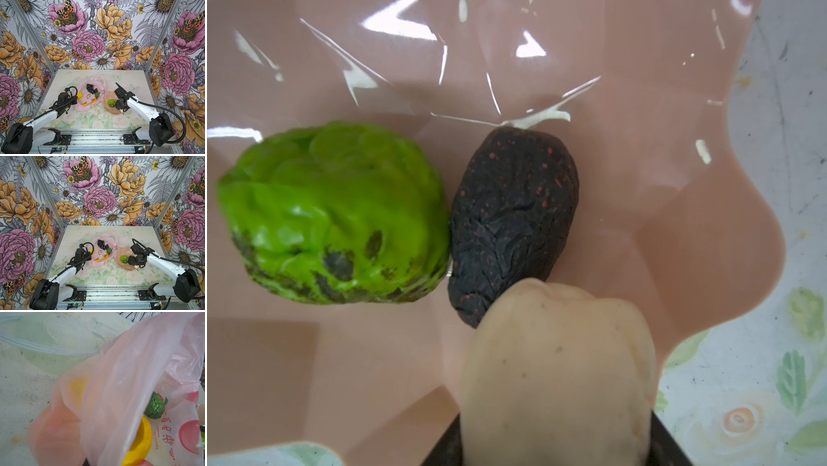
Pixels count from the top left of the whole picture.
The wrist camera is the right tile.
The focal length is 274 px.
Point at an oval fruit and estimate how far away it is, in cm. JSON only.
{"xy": [511, 212], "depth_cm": 10.1}
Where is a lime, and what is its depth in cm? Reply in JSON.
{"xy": [335, 212], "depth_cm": 8.4}
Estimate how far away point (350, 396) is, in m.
0.135
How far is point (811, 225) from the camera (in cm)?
16.4
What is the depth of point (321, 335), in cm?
13.8
